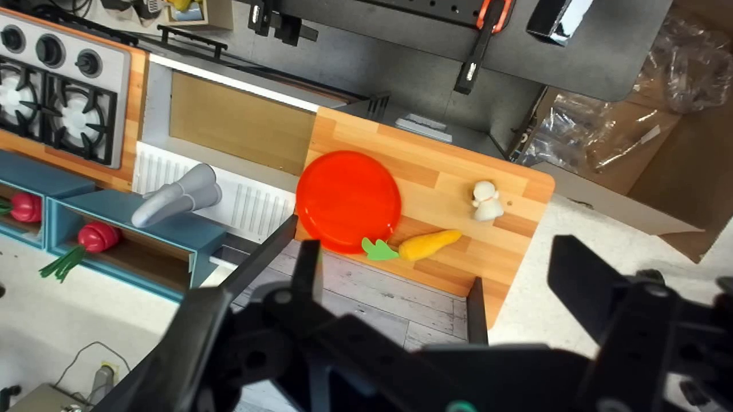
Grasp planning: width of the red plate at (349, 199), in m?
0.179 m
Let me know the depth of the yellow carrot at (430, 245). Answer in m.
0.693 m
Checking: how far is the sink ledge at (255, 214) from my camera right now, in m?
0.772 m
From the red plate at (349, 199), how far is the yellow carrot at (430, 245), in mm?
157 mm
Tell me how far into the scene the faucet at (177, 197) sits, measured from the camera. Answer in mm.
656 mm
